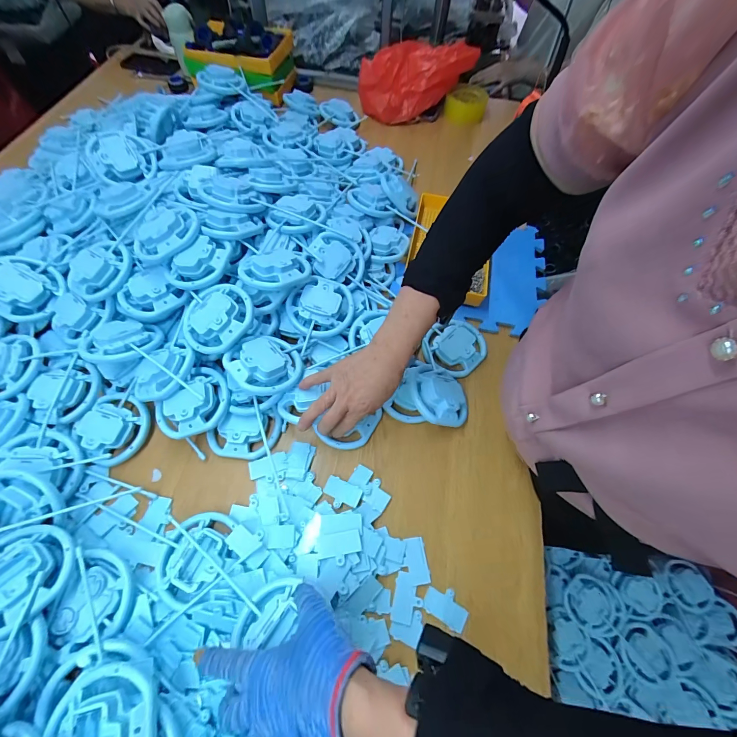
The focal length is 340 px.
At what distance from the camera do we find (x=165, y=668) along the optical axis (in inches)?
14.35

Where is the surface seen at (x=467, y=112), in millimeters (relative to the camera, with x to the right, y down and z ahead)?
(300, -779, 1023)

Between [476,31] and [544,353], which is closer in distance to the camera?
[544,353]

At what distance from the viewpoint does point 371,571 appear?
0.409m

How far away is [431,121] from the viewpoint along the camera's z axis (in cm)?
99.7

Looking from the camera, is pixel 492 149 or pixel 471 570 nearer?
pixel 492 149

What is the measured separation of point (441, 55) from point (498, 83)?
1.210 ft

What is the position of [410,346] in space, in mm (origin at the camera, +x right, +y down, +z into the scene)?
(50, -26, 407)

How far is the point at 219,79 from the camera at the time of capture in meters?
0.798

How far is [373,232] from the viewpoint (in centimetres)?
66.3

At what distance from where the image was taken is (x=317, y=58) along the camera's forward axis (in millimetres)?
1053

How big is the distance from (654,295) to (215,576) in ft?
1.591

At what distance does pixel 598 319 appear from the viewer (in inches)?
9.29

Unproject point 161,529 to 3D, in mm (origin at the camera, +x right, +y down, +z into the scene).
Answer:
(-269, 209, 437)

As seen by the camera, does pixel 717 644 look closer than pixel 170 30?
Yes

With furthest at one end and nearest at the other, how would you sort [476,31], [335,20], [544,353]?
[476,31], [335,20], [544,353]

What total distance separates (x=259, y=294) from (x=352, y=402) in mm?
229

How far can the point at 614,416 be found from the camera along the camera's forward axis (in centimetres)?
23.1

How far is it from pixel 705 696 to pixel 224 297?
122.7 centimetres

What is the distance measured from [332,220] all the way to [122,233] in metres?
0.365

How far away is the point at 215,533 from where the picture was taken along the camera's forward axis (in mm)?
418

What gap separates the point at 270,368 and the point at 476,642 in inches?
16.22

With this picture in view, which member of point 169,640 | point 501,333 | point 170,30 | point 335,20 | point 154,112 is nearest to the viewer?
point 169,640
